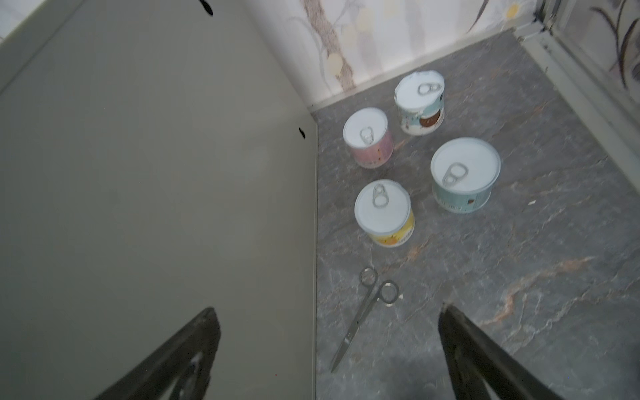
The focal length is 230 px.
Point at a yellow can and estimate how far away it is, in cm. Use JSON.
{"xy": [383, 212], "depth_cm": 30.2}
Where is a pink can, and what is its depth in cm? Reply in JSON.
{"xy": [368, 137], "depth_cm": 36.5}
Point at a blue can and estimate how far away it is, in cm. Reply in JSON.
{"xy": [464, 175], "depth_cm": 28.0}
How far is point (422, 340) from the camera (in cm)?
27.9
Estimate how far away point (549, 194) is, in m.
0.286
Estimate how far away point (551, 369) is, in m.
0.227
